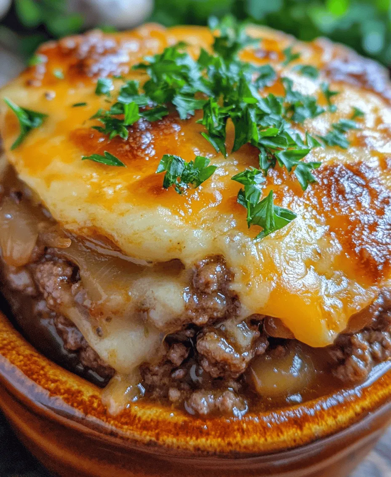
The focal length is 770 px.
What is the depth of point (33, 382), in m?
0.20
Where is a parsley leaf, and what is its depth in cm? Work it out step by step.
Location: (263, 210)
Edges: (239, 190), (282, 227)
Span in pixels = √((282 - 239)² + (227 - 190)²) = 57 px
True span ≈ 1.5 cm
Depth = focal length × true span / span in pixels = 770 × 1.5 / 57 = 20.3 cm
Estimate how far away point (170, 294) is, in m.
0.20
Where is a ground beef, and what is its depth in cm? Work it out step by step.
Location: (230, 347)
Edges: (199, 360), (263, 333)
Span in pixels = √((263 - 199)² + (360 - 333)²) = 69 px
True span ≈ 1.8 cm
Depth = focal length × true span / span in pixels = 770 × 1.8 / 69 = 20.1 cm
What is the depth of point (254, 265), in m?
0.20
